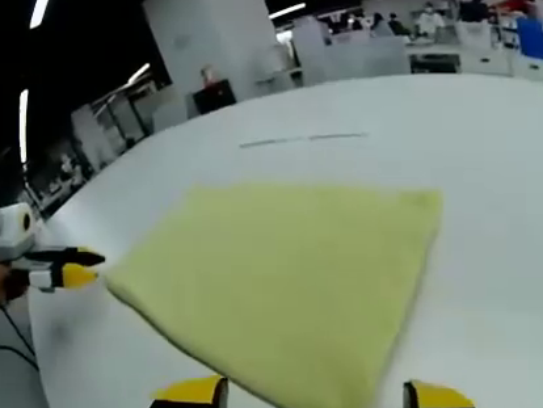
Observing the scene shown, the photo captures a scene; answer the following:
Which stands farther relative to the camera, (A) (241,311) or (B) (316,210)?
(B) (316,210)

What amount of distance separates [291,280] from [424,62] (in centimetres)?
355.9

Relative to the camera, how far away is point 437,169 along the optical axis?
0.890ft

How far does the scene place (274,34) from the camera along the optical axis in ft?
10.52

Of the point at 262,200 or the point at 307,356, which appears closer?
the point at 307,356

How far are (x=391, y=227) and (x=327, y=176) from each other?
0.14 metres

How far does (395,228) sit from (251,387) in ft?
0.54

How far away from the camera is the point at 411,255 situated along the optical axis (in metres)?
0.18

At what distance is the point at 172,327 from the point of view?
21.7cm

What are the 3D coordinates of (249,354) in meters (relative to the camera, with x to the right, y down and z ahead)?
(-0.017, 0.100, 0.168)

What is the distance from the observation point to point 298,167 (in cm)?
39.4

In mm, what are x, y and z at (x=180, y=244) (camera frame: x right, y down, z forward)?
(-114, 47, 332)

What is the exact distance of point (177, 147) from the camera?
3.154 ft

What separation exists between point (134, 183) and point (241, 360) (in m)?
0.76

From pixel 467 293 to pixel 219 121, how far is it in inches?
41.97

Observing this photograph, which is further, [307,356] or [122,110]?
[122,110]

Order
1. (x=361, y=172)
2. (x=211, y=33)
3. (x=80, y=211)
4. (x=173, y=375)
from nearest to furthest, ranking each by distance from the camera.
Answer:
1. (x=173, y=375)
2. (x=361, y=172)
3. (x=80, y=211)
4. (x=211, y=33)

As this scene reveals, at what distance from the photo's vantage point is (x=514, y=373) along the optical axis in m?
0.08

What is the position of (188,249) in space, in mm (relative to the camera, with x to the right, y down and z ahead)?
(-98, 51, 314)

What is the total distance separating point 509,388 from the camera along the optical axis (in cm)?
7.9

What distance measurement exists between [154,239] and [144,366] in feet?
0.69

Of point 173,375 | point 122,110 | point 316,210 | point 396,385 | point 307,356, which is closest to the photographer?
point 396,385

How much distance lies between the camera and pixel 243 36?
2842mm
